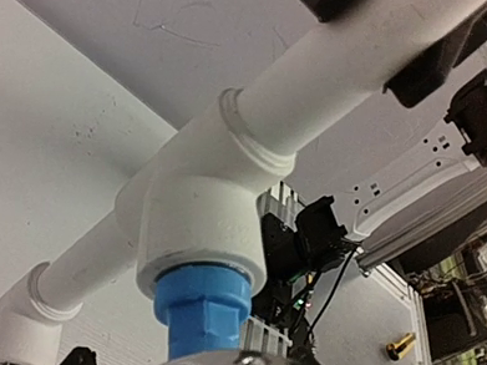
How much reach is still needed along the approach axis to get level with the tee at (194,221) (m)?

~0.033 m

